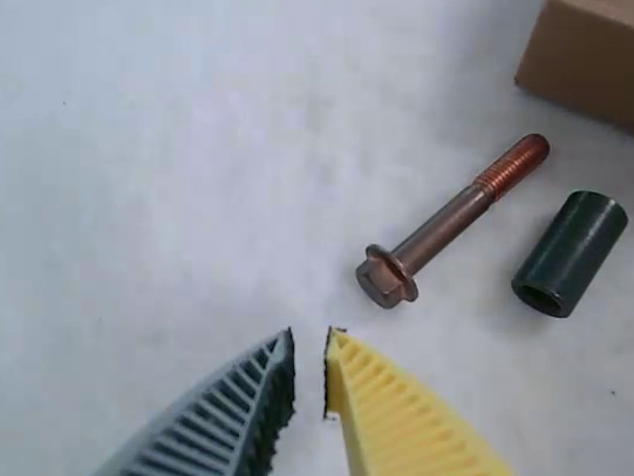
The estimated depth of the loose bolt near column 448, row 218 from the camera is 6.1in.
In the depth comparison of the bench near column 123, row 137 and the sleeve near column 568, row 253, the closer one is the sleeve.
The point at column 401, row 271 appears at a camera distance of 5.7in.
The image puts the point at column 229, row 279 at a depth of 6.4in.
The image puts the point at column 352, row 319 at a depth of 6.1in.
